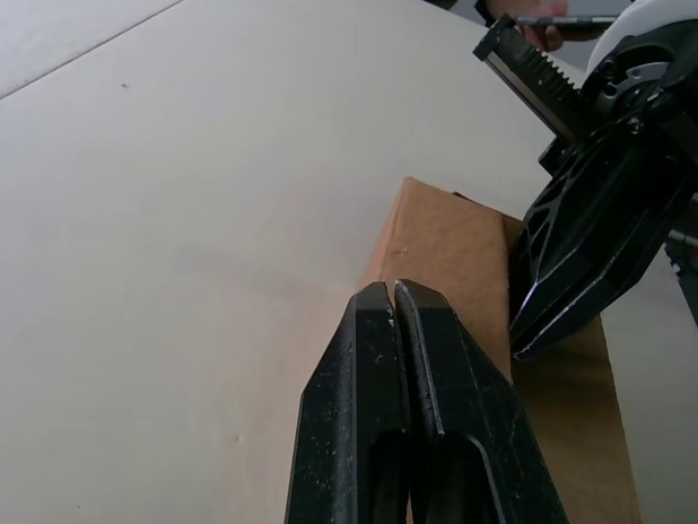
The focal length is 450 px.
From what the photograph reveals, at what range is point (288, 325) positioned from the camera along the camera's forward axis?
0.167m

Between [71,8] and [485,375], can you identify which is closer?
[485,375]

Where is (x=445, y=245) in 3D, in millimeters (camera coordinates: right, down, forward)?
(27, -5, 122)

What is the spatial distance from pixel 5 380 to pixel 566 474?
151 millimetres

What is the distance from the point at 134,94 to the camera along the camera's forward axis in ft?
0.765

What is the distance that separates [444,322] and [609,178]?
73mm

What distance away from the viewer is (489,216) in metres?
0.131

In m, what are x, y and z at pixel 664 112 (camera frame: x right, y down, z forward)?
(0.081, -0.039, 0.113)

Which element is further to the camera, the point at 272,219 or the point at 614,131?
the point at 272,219

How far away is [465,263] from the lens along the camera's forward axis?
118mm

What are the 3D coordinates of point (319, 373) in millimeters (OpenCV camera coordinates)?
(-5, 17, 67)

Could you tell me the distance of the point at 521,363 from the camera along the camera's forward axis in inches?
4.26

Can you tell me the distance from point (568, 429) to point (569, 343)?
0.025m

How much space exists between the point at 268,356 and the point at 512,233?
9.1 cm

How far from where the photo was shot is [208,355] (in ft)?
0.497

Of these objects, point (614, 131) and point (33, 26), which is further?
point (33, 26)

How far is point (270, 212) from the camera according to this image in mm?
206

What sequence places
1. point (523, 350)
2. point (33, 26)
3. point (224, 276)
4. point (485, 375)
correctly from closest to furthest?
point (485, 375) < point (523, 350) < point (224, 276) < point (33, 26)

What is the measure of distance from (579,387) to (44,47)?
0.293 m

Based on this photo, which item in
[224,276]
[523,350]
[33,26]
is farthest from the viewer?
[33,26]

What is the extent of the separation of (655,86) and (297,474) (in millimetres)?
132

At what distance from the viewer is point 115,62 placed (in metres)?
0.246

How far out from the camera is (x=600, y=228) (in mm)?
107
